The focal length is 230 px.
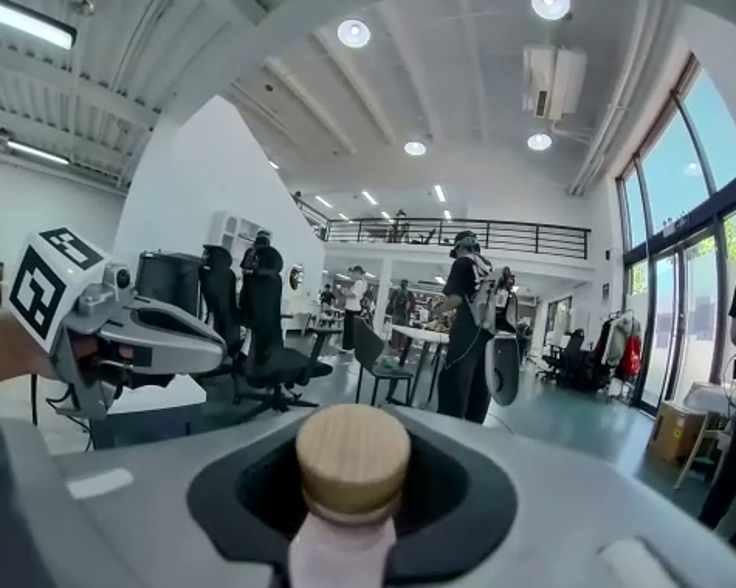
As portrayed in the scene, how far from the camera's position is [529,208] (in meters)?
5.068

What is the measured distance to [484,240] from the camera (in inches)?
220.40

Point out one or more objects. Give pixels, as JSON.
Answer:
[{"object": "pale pink bottle", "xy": [343, 571]}]

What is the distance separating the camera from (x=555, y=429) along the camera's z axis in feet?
6.034

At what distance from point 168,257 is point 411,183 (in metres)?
6.387

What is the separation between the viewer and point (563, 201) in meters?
4.691

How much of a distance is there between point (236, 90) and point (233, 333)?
21.633 feet

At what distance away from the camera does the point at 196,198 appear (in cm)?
239.4

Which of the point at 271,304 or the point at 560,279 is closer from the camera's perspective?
the point at 271,304

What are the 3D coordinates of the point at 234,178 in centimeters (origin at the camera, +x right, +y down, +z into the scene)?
(-198.8, -174.7, 299.9)

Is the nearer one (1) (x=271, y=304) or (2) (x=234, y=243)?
(1) (x=271, y=304)

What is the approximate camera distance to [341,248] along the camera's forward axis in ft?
21.213

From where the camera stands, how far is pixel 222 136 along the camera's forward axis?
2.589 meters

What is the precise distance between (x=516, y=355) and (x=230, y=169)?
4013mm

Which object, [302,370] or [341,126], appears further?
[341,126]

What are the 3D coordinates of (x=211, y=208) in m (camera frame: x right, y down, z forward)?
(-2.114, -1.175, 2.690)

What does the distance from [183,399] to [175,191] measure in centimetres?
258.3

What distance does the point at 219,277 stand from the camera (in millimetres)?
1492
